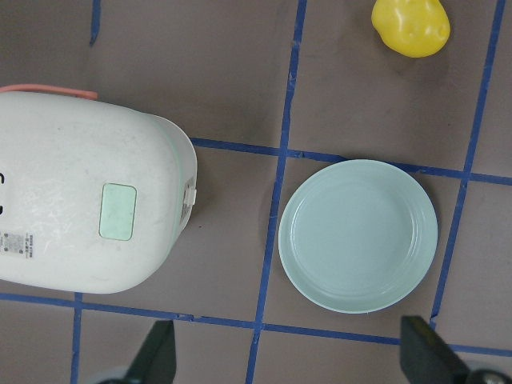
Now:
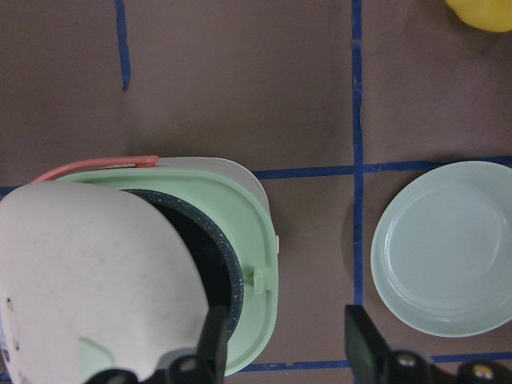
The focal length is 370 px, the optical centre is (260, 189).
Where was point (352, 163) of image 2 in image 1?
[278, 146]
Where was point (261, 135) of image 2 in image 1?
[203, 107]
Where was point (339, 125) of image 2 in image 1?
[272, 111]
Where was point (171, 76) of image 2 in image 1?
[134, 41]
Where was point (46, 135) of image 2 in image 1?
[13, 72]
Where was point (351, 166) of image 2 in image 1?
[277, 149]
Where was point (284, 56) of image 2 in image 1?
[234, 43]
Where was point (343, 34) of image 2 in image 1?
[287, 34]
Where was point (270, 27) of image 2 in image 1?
[226, 16]
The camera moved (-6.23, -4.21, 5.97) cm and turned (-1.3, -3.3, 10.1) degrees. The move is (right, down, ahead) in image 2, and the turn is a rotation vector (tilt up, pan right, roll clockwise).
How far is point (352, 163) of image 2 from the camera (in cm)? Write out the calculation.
Same point in image 1: (278, 146)
Lens distortion: small
With the camera's turn undone = (278, 146) rotated by (1.3, 3.3, -10.1) degrees = (291, 133)
Disparity in x = 291 - 352 = -61 px
Pixels from centre = 291 - 260 = 31 px
Depth = (focal length · move right - pixels from centre · move ahead) / disparity = (370 · (-6.23) - 31 · 5.97) / (-61) = (-2305.1 - 185.07) / (-61) = -2490.17 / (-61) = 40.8 cm
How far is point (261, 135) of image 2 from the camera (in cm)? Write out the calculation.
Same point in image 1: (203, 107)
Lens distortion: small
With the camera's turn undone = (203, 107) rotated by (1.3, 3.3, -10.1) degrees = (210, 108)
Disparity in x = 210 - 261 = -51 px
Pixels from centre = 210 - 260 = -50 px
Depth = (focal length · move right - pixels from centre · move ahead) / disparity = (370 · (-6.23) - (-50) · 5.97) / (-51) = (-2305.1 - (-298.5)) / (-51) = -2006.6 / (-51) = 39.3 cm
